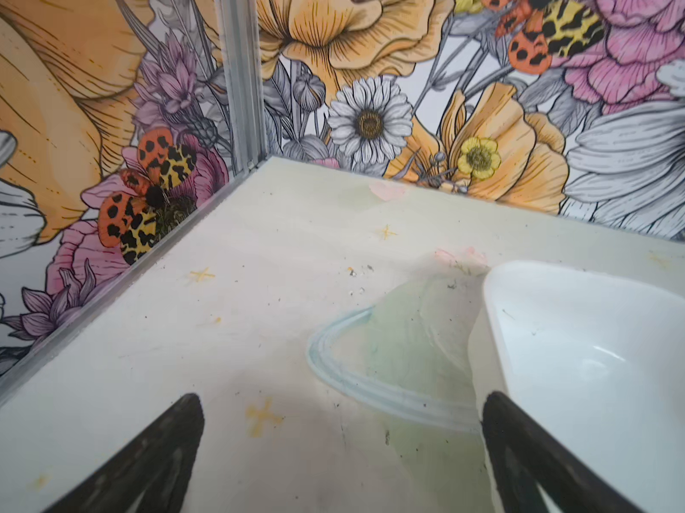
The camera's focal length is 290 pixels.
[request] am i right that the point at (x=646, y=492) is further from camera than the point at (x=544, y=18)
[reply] no
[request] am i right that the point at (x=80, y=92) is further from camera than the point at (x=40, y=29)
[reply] yes
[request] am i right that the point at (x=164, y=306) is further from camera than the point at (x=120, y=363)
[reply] yes
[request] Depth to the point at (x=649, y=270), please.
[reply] about 326 millimetres
